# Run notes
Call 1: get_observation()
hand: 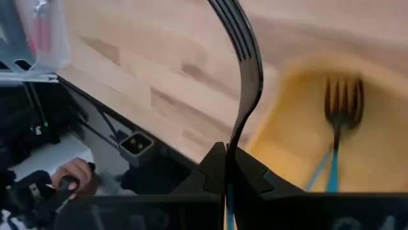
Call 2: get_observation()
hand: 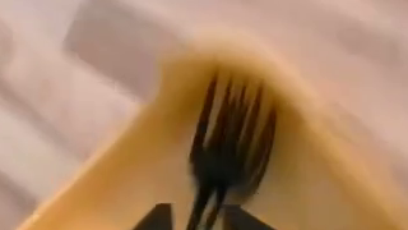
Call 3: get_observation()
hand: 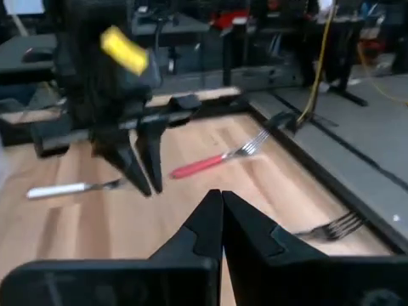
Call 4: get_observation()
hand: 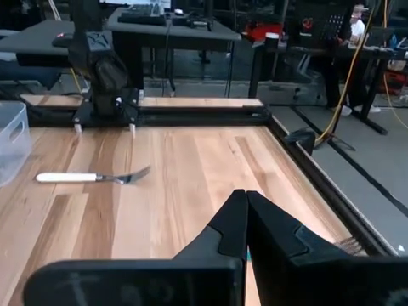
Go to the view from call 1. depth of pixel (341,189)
0.215m
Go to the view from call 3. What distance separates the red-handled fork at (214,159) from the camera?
0.493m
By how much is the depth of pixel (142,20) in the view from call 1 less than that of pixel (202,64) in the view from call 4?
3.595m
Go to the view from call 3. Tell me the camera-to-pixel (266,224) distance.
0.075m
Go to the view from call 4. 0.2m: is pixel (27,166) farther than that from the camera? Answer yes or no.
yes
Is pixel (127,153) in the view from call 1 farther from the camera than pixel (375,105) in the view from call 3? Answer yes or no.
no
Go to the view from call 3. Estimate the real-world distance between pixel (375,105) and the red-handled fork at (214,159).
3.095m
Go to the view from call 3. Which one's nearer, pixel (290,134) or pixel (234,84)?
pixel (290,134)
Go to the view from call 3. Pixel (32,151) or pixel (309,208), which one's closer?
pixel (309,208)
